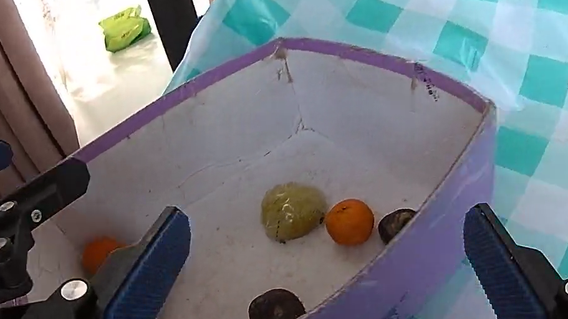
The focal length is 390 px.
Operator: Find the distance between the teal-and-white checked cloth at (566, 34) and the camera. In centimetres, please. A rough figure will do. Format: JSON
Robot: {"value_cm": 38}
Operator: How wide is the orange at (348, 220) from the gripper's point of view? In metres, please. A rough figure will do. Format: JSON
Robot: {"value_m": 0.04}
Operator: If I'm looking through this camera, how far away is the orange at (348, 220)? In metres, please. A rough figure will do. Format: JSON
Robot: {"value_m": 0.29}
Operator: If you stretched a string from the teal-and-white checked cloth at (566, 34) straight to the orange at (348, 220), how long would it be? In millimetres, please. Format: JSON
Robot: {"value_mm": 330}
